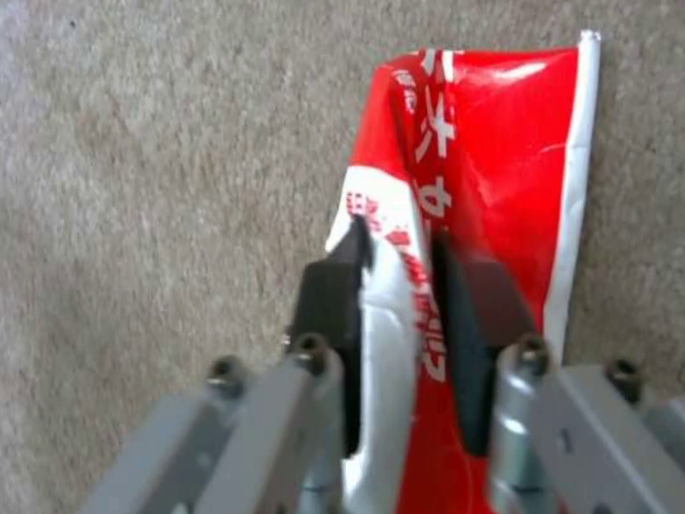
Pixel (670,318) or pixel (273,97), which one's closer? Format: JSON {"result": "pixel (670,318)"}
Along the viewing direction, how far away is pixel (648,150) in millimeters? Format: JSON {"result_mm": 118}
pixel (51,94) vs pixel (582,230), which is further away
Format: JSON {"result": "pixel (51,94)"}
Guess how far pixel (259,338) is from the lens. [millimeters] Format: JSON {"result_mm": 203}
